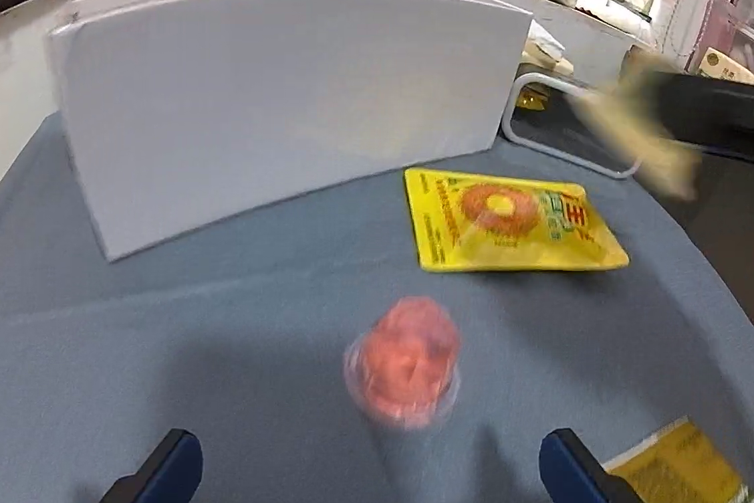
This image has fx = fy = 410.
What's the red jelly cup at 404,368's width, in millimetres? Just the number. 39
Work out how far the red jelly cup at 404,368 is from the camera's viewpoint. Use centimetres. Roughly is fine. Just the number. 15
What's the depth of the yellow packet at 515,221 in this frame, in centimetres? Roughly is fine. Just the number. 22
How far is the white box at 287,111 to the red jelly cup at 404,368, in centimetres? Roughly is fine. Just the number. 14
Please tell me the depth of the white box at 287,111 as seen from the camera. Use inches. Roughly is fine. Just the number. 7
